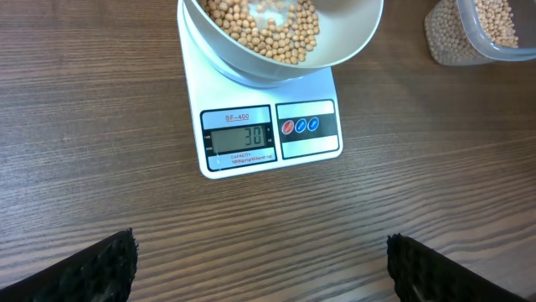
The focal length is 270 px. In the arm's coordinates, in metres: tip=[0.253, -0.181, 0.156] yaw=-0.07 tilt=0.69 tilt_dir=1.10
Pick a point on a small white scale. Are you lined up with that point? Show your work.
Small white scale: pixel (266, 124)
Spot straight below the gripper: (212, 217)
Gap right in the picture ≈ 0.046 m
Gap up in the picture ≈ 0.087 m
Picture right, in the arm's axes = (cos(yaw), sin(yaw)) = (cos(-0.07), sin(-0.07)) = (0.998, -0.070)
Picture up, in the arm's axes = (-sin(yaw), cos(yaw)) = (0.070, 0.998)
Move = gap right × picture right + gap up × picture up = 0.046 × (0.998, -0.070) + 0.087 × (0.070, 0.998) = (0.052, 0.084) m
New position = tip + move = (0.253, -0.181) + (0.052, 0.084) = (0.305, -0.097) m
Length of the move = √(0.052² + 0.084²) = 0.099 m
Lined up (within 0.02 m)? 0.099 ≥ 0.02, so no
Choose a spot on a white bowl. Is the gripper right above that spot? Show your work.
White bowl: pixel (348, 17)
Spot straight below the gripper: (212, 217)
Gap right in the picture ≈ 0.107 m
Gap up in the picture ≈ 0.180 m
Picture right, in the arm's axes = (cos(yaw), sin(yaw)) = (cos(-0.07), sin(-0.07)) = (0.998, -0.070)
Picture up, in the arm's axes = (-sin(yaw), cos(yaw)) = (0.070, 0.998)
Move = gap right × picture right + gap up × picture up = 0.107 × (0.998, -0.070) + 0.180 × (0.070, 0.998) = (0.119, 0.172) m
New position = tip + move = (0.253, -0.181) + (0.119, 0.172) = (0.372, -0.009) m
Length of the move = √(0.119² + 0.172²) = 0.209 m
Lined up (within 0.02 m)? 0.209 ≥ 0.02, so no
